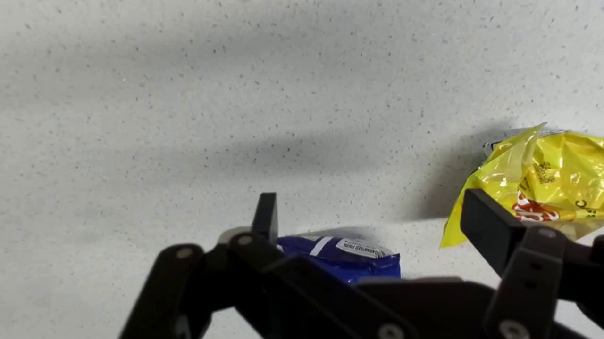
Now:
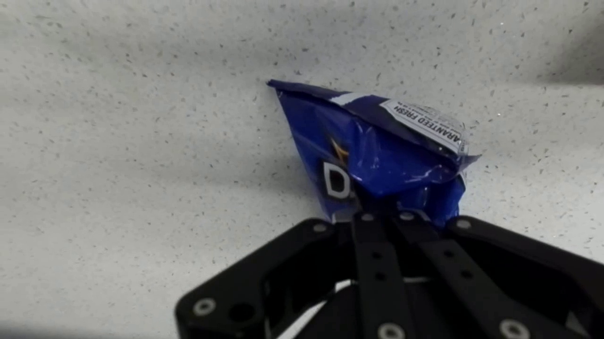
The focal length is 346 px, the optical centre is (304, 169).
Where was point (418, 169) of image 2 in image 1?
moved
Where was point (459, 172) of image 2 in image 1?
moved
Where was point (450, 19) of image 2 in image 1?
[325, 206]
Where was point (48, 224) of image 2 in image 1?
out of view
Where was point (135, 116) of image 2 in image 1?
hidden
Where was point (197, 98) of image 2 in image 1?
hidden
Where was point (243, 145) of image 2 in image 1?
hidden
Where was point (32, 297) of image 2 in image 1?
out of view
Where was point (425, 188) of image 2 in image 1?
moved
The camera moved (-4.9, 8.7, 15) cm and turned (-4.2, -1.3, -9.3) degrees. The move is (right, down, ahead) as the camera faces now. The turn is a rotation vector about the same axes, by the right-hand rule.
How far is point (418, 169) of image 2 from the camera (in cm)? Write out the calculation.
Same point in image 1: it moved, so can't triangulate
Depth: about 13.4 cm
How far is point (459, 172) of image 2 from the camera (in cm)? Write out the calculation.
Same point in image 1: it moved, so can't triangulate
Depth: about 13.7 cm
